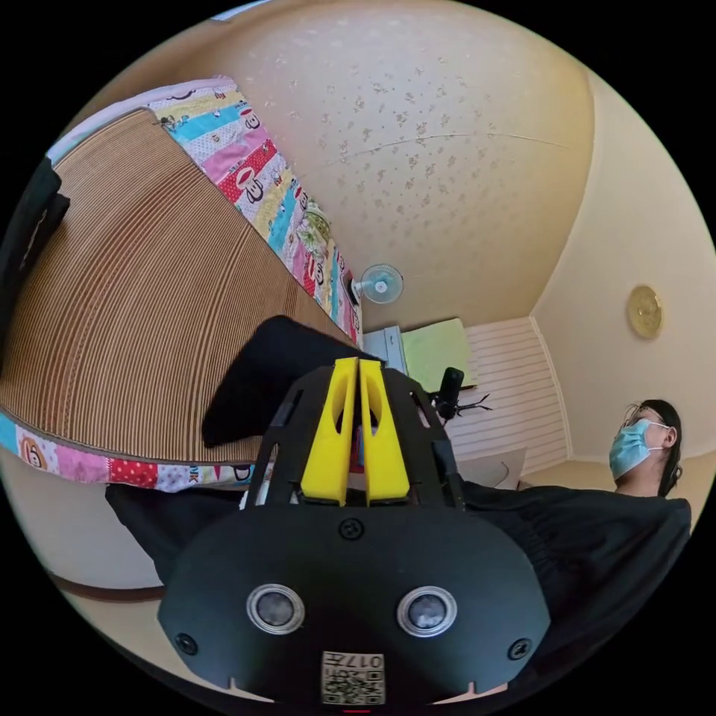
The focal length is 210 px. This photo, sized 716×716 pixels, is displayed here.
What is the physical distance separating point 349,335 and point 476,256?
1587 mm

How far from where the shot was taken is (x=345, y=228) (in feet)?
4.982

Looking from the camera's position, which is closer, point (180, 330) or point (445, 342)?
point (180, 330)

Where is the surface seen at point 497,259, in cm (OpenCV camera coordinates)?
(147.3, -116.2, 183.4)

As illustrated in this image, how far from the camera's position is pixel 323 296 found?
127.9 centimetres

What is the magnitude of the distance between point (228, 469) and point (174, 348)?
1.091 feet

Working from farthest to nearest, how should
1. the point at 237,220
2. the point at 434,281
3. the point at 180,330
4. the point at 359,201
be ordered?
the point at 434,281, the point at 359,201, the point at 237,220, the point at 180,330

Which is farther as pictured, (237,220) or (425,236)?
(425,236)

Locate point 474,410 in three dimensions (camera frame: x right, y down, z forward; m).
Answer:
(1.595, 0.633, 2.685)

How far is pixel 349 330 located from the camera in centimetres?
162.8

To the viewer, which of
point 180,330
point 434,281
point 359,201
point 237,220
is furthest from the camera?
point 434,281

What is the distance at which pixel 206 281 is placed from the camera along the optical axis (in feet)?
1.527

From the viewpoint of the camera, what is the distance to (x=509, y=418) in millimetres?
2518

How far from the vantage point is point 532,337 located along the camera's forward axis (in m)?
2.735

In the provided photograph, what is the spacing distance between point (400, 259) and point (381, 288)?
16.71 inches

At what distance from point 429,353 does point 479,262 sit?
136.4 cm

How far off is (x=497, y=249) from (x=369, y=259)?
136.1 cm

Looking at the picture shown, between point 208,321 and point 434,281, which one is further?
point 434,281

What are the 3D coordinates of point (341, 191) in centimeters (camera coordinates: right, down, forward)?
(-15.2, -126.0, 120.3)

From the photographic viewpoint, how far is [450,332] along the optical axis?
284.1 cm

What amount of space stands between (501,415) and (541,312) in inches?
68.53

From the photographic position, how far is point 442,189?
119.7cm

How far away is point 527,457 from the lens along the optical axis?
228.2cm
